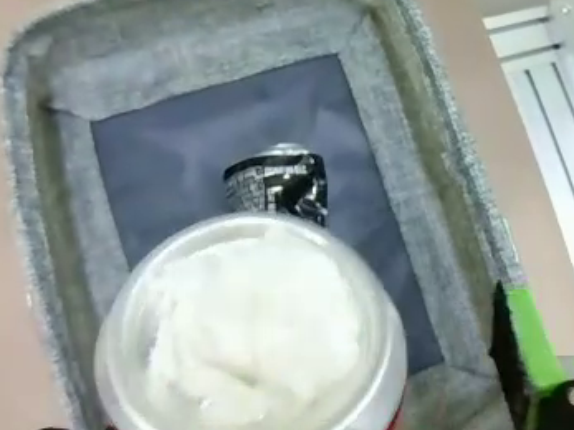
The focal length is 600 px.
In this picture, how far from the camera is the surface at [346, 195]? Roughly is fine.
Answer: About 355 millimeters.
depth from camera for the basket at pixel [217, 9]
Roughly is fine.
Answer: About 338 millimeters.
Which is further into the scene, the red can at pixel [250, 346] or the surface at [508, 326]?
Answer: The surface at [508, 326].
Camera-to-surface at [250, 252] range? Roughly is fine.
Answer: About 96 millimeters.
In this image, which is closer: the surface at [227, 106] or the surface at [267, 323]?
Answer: The surface at [267, 323].
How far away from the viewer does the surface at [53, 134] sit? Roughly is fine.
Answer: About 344 millimeters.
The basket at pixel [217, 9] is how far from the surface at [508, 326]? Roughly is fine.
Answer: About 271 millimeters.
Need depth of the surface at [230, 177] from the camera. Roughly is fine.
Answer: About 313 millimeters.
